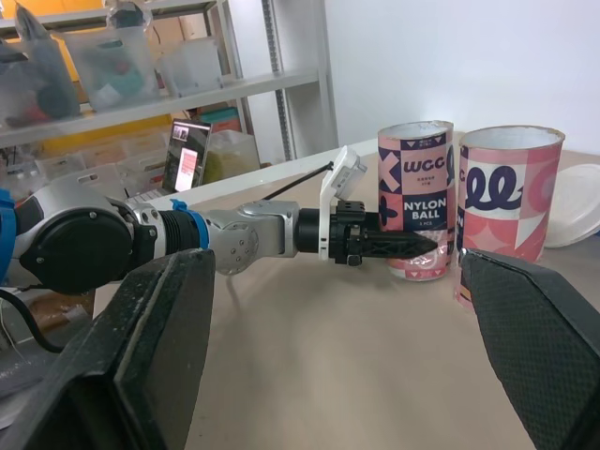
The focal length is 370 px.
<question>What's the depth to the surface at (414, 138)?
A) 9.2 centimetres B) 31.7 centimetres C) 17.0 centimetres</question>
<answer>B</answer>
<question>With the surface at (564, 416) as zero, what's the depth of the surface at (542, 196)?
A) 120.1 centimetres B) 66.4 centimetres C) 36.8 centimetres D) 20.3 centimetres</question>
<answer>D</answer>
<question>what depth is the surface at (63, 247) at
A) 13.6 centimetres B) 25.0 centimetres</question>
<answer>B</answer>
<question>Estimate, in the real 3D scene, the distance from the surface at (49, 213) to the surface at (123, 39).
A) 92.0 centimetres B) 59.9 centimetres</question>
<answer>A</answer>
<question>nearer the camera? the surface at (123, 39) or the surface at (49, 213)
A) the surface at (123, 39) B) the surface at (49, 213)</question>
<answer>B</answer>
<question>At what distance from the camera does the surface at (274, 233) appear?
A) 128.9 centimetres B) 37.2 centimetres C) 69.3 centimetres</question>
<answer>B</answer>
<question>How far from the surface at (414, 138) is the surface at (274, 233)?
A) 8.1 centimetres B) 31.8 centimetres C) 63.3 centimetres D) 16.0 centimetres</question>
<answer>D</answer>
